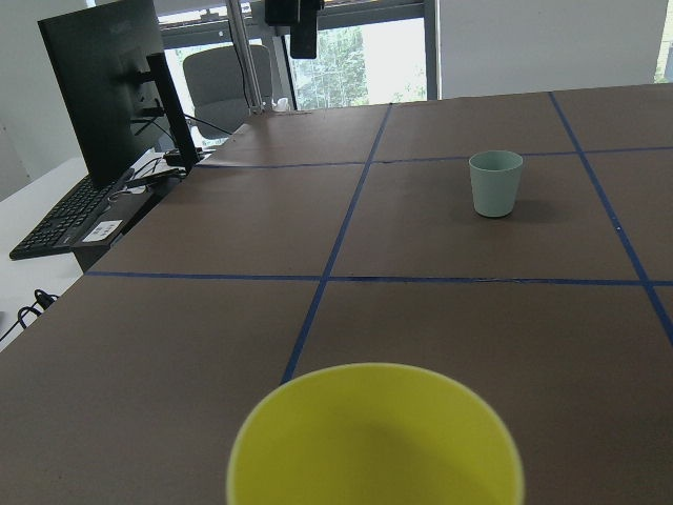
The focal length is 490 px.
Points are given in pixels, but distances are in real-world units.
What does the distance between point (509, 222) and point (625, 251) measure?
0.160 m

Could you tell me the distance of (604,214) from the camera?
2.378 feet

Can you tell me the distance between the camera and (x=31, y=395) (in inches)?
22.13

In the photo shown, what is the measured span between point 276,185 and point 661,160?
69.6 centimetres

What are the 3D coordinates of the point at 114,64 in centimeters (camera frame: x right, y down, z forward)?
(-46.3, -39.5, 101.4)

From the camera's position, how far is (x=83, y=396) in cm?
55.1

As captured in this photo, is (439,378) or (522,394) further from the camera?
(522,394)

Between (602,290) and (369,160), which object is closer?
(602,290)

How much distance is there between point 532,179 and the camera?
848mm

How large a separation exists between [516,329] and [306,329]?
0.244 m

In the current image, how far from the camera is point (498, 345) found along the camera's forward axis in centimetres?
53.3

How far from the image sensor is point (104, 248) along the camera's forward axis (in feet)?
3.022

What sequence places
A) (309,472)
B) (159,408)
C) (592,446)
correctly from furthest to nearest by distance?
(159,408), (592,446), (309,472)

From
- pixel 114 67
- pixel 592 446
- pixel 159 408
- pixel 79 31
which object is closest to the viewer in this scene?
pixel 592 446

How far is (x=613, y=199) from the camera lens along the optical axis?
2.477 ft

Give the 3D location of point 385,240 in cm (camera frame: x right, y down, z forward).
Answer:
(7.4, -2.2, 74.3)

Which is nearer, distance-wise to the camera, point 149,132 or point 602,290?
point 602,290

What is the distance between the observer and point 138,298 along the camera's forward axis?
0.700 metres

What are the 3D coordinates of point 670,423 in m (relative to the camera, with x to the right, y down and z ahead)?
(0.295, 0.149, 0.428)

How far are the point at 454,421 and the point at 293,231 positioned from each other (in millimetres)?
660

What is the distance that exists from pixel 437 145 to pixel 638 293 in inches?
21.74

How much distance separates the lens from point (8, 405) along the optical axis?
0.552 metres

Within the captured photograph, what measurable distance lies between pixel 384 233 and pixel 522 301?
24.5 centimetres
